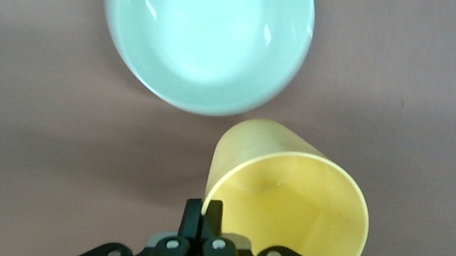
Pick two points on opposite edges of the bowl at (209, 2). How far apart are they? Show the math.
Actual size ≈ 14.3 cm
Edges: (106, 9), (313, 3)
Size in pixels = sqrt((313 - 106)^2 + (9 - 3)^2) = 207 px
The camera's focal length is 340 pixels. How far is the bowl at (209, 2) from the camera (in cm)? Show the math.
Depth = focal length * actual size / size in pixels = 340 * 14.3 / 207 = 23.5 cm
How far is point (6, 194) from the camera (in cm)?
25.5
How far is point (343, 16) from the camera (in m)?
0.253
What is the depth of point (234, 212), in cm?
21.6
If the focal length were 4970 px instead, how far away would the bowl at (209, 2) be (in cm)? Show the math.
Depth = focal length * actual size / size in pixels = 4970 * 14.3 / 207 = 343.3 cm
